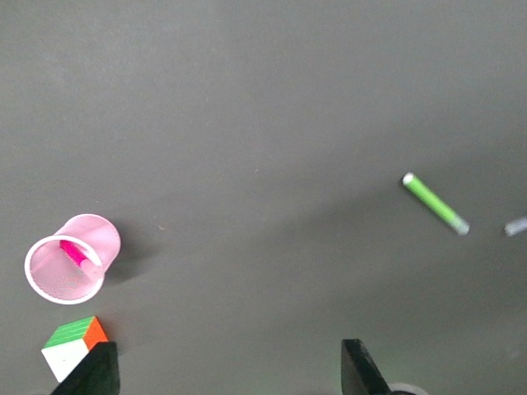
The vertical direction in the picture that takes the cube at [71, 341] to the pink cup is up.
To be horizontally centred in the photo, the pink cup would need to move right.
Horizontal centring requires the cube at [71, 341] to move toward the right.
